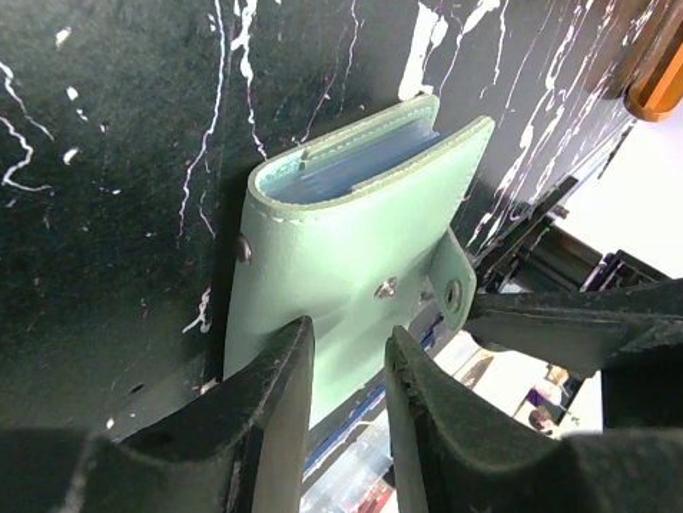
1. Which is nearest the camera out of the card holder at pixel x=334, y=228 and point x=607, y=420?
the card holder at pixel x=334, y=228
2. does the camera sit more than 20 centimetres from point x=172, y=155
no
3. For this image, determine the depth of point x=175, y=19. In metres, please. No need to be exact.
approx. 0.08 metres
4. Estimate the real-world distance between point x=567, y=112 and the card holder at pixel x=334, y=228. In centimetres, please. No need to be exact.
approx. 28 centimetres
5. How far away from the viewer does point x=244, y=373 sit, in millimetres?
approx. 105 millimetres
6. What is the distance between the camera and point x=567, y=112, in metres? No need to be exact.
approx. 0.34 metres
